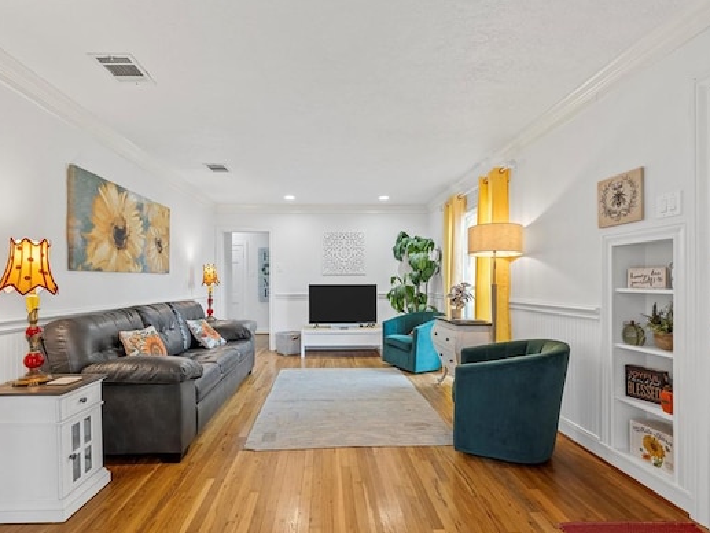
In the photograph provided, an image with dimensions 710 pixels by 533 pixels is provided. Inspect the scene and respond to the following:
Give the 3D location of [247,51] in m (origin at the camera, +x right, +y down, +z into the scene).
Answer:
(-0.61, -1.22, 2.48)

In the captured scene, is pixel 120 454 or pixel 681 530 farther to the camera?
pixel 120 454

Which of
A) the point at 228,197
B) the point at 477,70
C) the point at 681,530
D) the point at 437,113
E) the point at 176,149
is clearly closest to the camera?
the point at 681,530

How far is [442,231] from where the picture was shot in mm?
6667

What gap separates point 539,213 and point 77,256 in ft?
12.4

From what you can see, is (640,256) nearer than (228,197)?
Yes

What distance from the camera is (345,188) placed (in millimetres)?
6259

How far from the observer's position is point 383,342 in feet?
20.7

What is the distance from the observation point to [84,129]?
11.3ft

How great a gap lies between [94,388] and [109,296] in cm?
156

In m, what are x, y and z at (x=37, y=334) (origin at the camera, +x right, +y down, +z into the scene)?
(-1.73, 0.37, 2.29)

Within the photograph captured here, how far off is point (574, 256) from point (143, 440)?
3268mm

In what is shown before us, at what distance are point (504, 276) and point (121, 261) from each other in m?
3.65

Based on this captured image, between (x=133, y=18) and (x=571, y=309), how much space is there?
326cm

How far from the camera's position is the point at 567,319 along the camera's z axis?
10.9ft

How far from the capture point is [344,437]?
3.30 metres

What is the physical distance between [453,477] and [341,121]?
2.75m

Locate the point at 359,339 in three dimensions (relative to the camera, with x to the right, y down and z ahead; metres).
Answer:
(0.06, 1.17, 6.89)

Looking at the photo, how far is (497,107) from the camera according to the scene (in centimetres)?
340

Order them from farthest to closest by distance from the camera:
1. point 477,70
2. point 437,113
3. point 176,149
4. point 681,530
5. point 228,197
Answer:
point 228,197, point 176,149, point 437,113, point 477,70, point 681,530

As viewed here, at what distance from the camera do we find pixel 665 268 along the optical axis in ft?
8.32

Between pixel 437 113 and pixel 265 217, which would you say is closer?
pixel 437 113

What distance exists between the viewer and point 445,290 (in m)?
6.45
